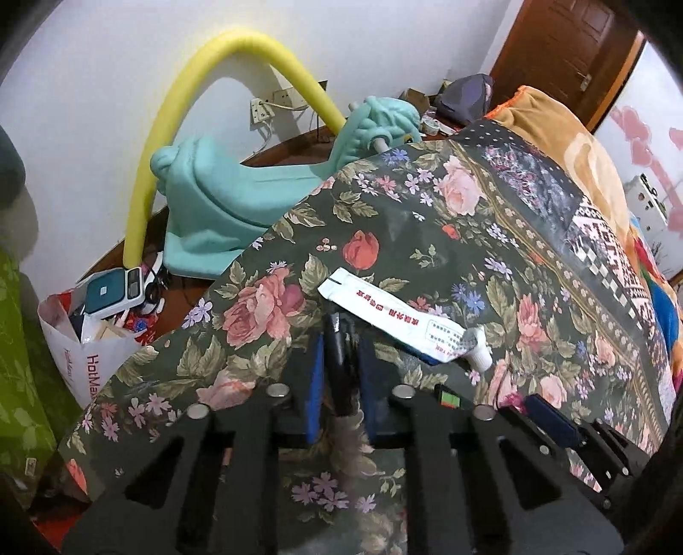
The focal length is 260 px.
(1) Give the pixel coordinates of the floral bedspread.
Solution: (427, 222)
(2) What depth does the camera see the spot at pixel (468, 140) at?
Solution: ~275 millimetres
(3) Measure the white squeezed tube @ (401, 318) to the spot at pixel (284, 315), straight line.
Solution: ~62 millimetres
(4) How far away from the viewer does the spot at pixel (240, 243) sit?
Solution: ~576 millimetres
